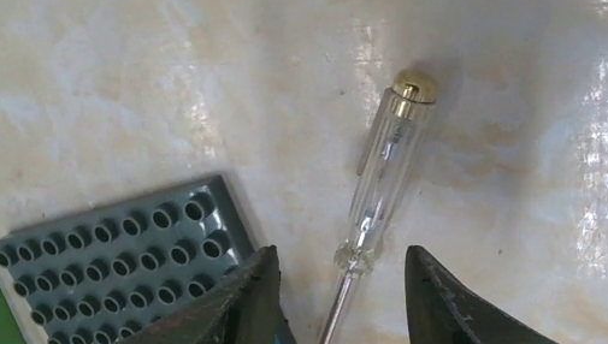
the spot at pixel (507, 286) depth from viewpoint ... 6.8 inches.
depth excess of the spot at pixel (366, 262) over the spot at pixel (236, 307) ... 3.6 inches.
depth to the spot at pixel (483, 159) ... 6.3 inches.
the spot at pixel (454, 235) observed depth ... 6.8 inches.
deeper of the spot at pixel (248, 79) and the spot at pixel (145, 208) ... The spot at pixel (145, 208).
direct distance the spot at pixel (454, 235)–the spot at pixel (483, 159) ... 1.2 inches.
